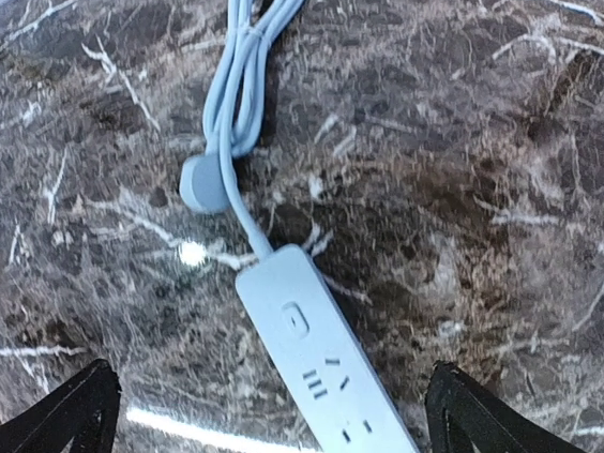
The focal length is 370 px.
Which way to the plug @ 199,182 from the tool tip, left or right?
Left, no doubt.
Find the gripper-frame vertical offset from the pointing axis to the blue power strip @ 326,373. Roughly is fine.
You'd move 7 centimeters down.
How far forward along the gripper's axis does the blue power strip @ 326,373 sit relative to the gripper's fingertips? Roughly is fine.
6 centimeters in the pointing direction.
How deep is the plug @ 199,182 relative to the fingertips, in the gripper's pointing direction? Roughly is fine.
I'd say 14 centimeters.
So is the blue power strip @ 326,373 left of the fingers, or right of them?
For the blue power strip @ 326,373, it's right.
